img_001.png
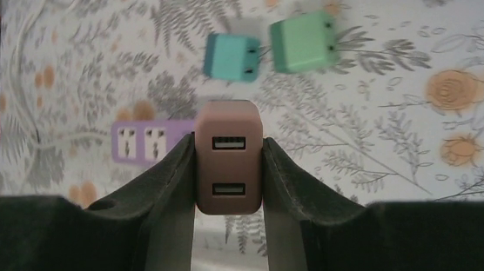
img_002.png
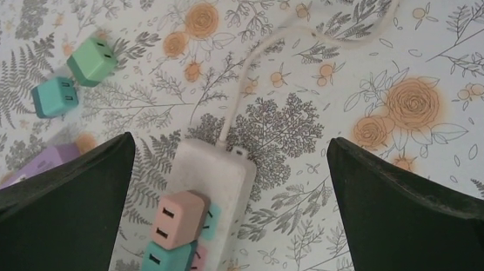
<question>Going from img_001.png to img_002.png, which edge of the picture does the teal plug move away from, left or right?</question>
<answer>right</answer>
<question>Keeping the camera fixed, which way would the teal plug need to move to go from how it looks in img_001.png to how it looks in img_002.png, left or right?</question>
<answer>left</answer>
